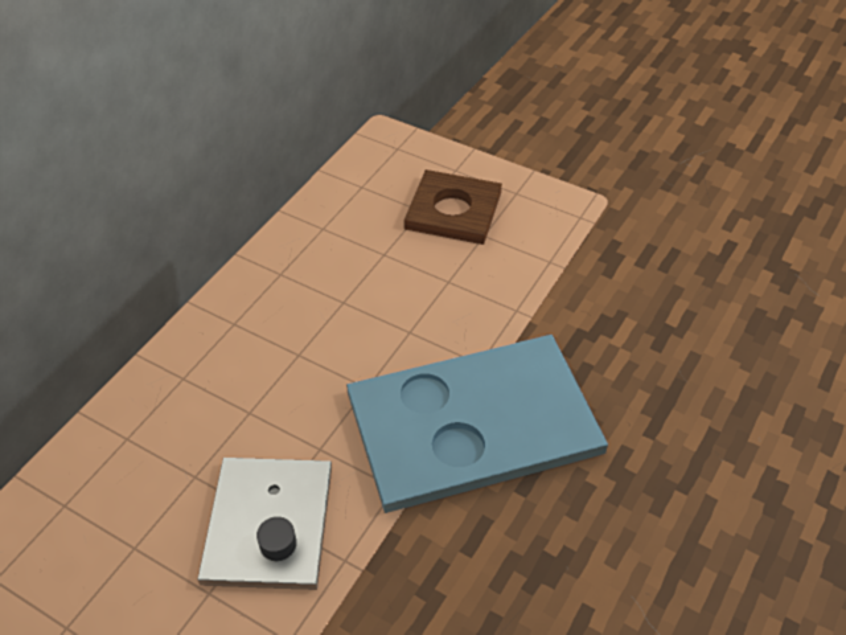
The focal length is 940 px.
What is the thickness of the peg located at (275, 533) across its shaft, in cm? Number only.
2.2
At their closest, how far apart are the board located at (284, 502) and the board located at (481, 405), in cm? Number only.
2.3
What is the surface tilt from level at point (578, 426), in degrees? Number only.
0
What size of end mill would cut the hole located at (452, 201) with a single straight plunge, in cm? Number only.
3.1
